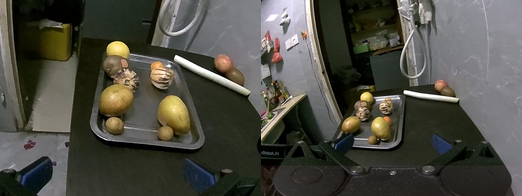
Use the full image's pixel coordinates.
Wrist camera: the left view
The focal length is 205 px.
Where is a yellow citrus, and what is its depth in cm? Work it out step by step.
Pixel: (118, 49)
Edge pixels: (106, 47), (129, 50)
Apparent span = √((129 - 106)² + (50 - 47)²) = 23 px
Real span ≈ 5.6 cm
Distance from the camera = focal length × real span / apparent span = 205 × 5.6 / 23 = 49.9 cm
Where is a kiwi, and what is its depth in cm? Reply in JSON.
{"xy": [235, 76], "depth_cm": 52.2}
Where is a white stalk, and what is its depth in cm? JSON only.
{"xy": [209, 78], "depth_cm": 53.3}
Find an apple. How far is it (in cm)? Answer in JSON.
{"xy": [223, 62], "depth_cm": 56.5}
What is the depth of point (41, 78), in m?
1.606
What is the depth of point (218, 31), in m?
0.663
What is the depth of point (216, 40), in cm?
67.6
